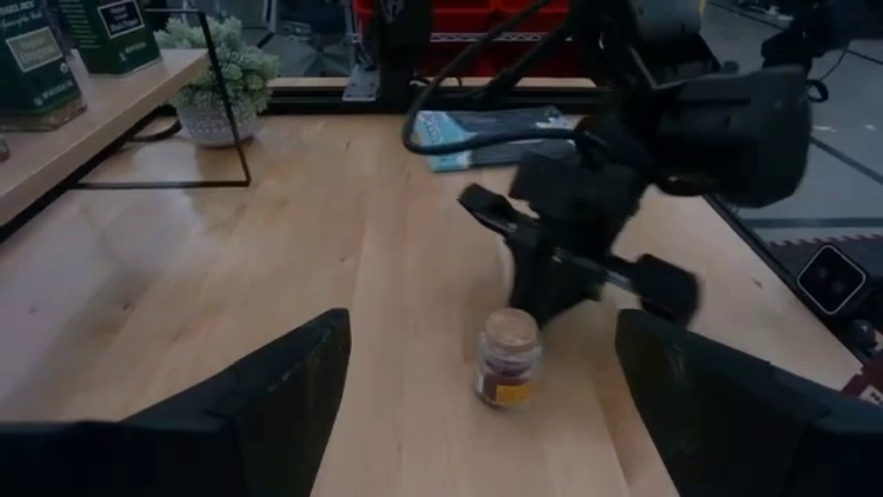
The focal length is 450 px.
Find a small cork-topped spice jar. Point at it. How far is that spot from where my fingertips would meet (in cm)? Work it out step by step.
Where the fingertips would meet: pixel (486, 332), depth ≈ 11.0 cm
Small cork-topped spice jar: pixel (511, 351), depth ≈ 25.3 cm
Ahead = object depth - fingertip depth = 25.3 - 11.0 = 14.3 cm
Right of the fingertips ≈ 2.8 cm
Down from the fingertips ≈ 3.6 cm
Distance = sqrt(ahead^2 + right^2 + down^2) = sqrt(14.3^2 + 2.8^2 + 3.6^2) = 15.0 cm
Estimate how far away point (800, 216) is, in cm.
194.9
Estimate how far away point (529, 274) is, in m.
0.308
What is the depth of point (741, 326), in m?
0.343
